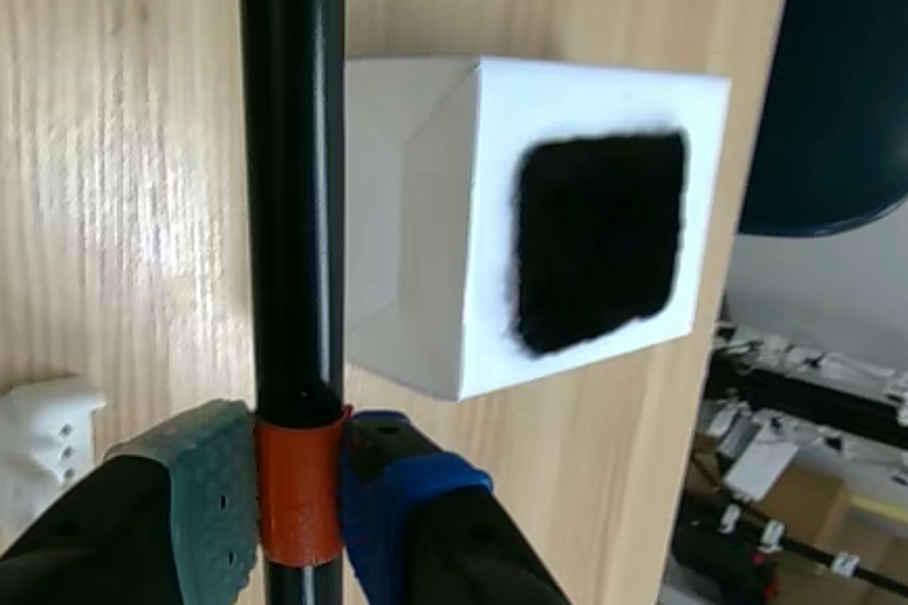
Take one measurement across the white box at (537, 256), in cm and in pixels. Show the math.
Real size: about 11.0 cm
Endpoints: (537, 61), (537, 376)
Size in the image = 376 - 61 = 315 px
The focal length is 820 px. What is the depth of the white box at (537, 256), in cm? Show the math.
Depth = focal length * real size / size in the image = 820 * 11.0 / 315 = 28.6 cm
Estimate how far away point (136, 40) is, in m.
0.256
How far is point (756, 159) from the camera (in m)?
0.537
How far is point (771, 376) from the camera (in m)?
1.780
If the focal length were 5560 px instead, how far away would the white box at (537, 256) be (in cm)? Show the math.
Depth = focal length * real size / size in the image = 5560 * 11.0 / 315 = 194.2 cm
